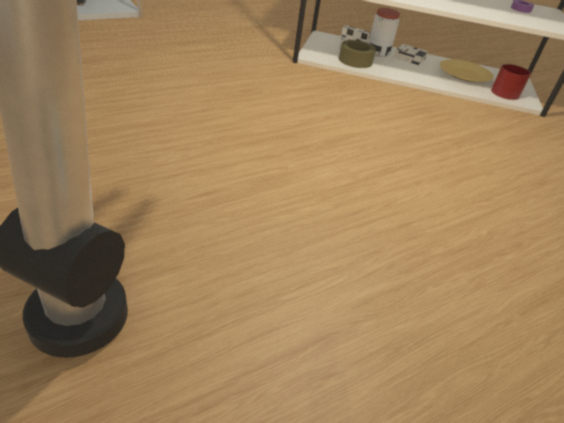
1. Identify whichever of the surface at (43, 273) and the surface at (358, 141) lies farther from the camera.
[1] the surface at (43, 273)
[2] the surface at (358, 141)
2
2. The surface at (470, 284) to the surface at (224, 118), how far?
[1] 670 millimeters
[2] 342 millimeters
1
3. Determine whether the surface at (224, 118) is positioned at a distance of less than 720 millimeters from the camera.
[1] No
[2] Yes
1
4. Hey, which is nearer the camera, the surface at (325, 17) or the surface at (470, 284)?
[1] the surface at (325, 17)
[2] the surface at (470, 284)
2
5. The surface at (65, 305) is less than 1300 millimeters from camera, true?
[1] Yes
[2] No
1
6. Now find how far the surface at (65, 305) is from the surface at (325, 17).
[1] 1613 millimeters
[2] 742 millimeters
1
